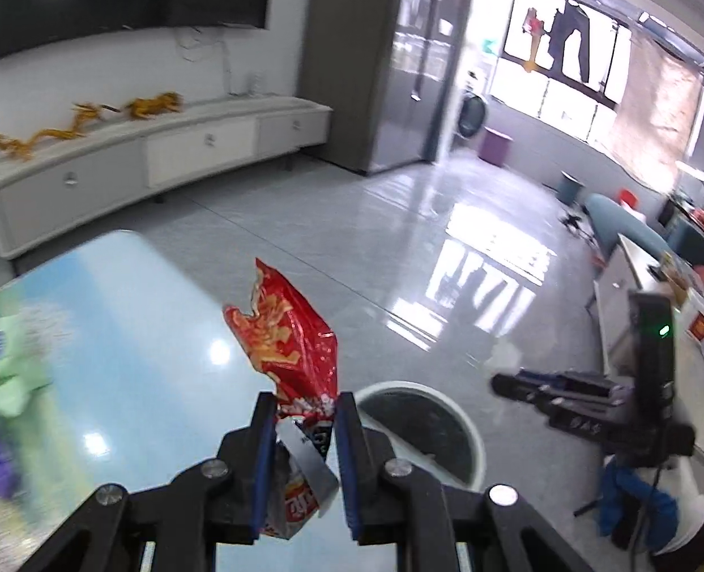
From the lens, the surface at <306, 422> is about 106 mm away.
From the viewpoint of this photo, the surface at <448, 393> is 904 mm away.
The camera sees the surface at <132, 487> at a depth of 174 mm.
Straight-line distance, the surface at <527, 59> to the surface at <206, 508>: 4364 mm.
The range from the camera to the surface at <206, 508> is 58 mm.
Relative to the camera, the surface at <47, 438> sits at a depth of 173 mm.
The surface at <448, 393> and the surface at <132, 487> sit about 855 mm from each other.
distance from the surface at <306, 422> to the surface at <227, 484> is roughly 42 mm
